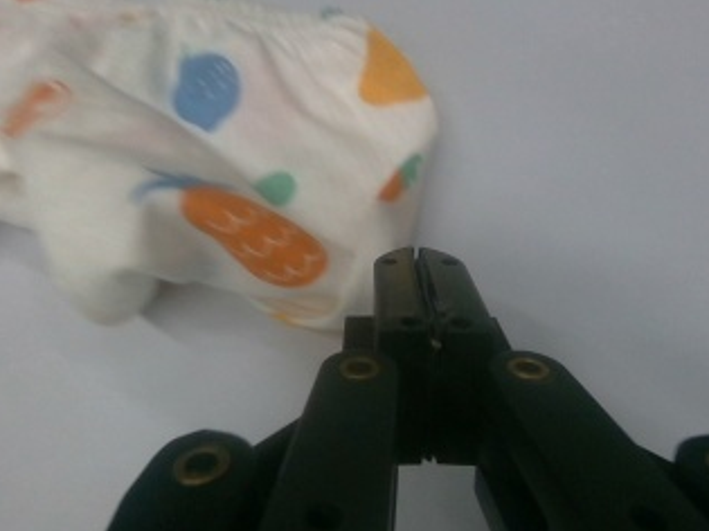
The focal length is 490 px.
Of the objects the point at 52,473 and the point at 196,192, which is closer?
the point at 196,192

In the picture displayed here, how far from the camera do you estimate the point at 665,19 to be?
190mm

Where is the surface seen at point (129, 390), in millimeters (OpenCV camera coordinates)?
(-63, 35, 137)

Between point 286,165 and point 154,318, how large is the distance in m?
0.061

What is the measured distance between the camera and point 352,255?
12.4 cm

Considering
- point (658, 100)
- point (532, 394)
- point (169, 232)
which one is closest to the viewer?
point (532, 394)

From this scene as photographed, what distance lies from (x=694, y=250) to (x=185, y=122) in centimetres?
16.1

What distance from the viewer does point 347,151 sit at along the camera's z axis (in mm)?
154

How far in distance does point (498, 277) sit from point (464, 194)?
0.031 metres

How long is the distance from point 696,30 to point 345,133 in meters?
0.148

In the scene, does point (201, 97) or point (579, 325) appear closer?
point (579, 325)

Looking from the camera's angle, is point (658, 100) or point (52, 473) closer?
point (52, 473)

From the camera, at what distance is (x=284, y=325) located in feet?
0.467

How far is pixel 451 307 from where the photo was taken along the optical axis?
0.084 m

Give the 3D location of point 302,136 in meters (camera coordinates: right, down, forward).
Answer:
(-0.016, -0.041, 0.157)

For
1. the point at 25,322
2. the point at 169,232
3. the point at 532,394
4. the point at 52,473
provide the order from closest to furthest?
the point at 532,394 < the point at 169,232 < the point at 52,473 < the point at 25,322

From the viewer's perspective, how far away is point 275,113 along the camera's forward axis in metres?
0.158

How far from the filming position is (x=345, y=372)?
74mm

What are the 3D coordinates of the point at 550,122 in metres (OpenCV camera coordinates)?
(0.069, -0.050, 0.170)

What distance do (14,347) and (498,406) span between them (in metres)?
0.144

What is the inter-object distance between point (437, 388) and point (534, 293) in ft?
0.244

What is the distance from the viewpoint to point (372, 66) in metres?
0.162

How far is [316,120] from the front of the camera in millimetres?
158
